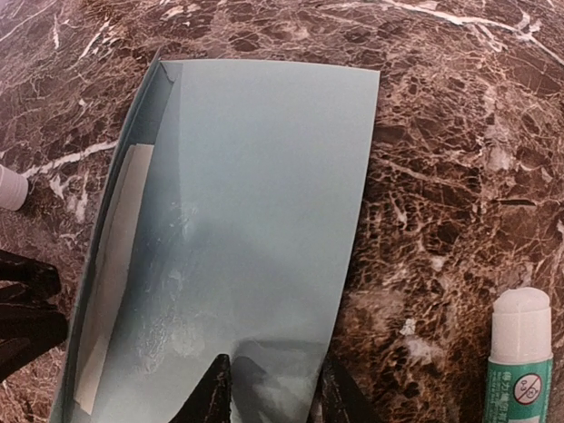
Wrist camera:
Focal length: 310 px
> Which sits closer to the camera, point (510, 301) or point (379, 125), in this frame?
point (510, 301)
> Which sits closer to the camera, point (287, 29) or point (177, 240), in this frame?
point (177, 240)
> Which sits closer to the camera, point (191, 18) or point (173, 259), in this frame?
point (173, 259)
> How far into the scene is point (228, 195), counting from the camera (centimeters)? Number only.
11.9
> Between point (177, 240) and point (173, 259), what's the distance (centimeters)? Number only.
0.8
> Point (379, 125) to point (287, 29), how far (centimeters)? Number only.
7.3
